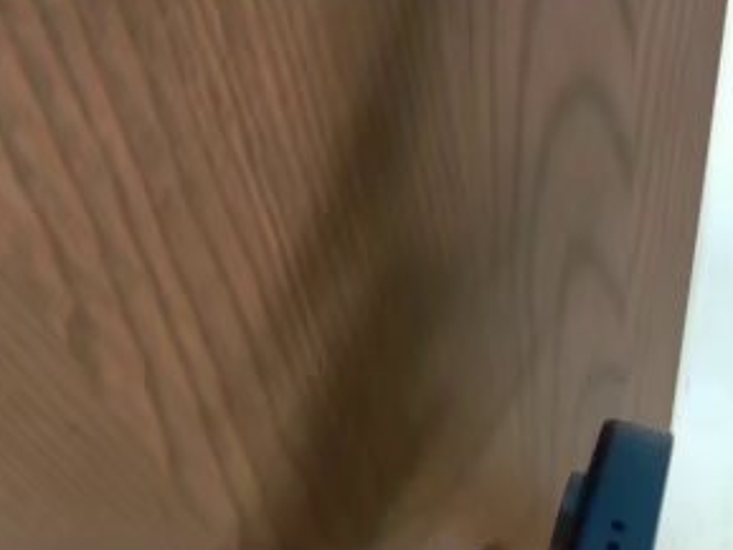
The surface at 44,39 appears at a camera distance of 9.1 inches.
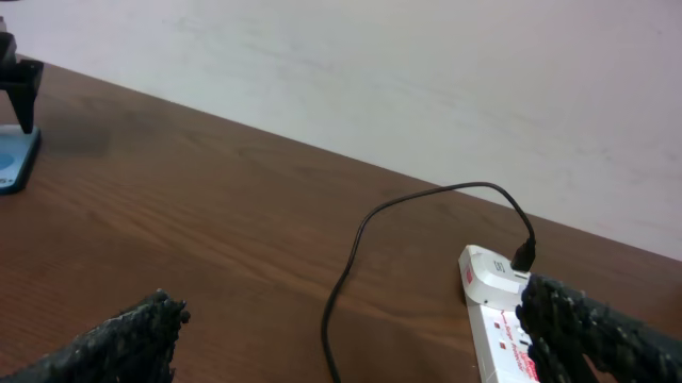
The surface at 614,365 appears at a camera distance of 2.4 inches.
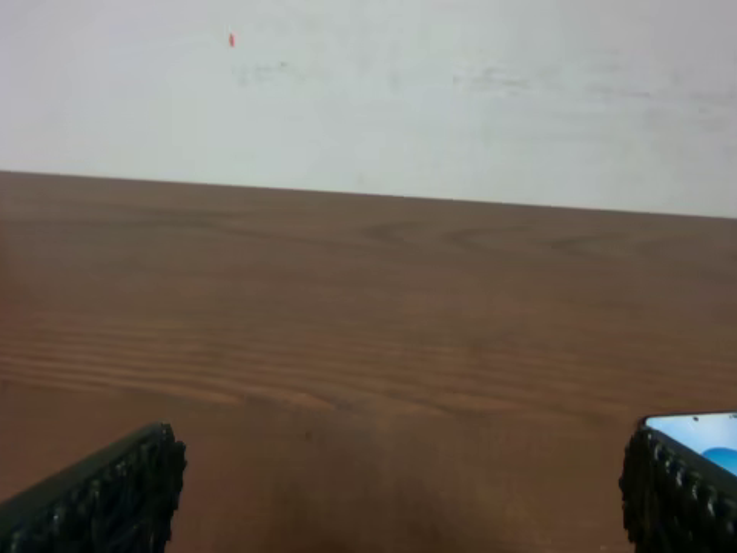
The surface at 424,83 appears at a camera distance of 21.5 inches.
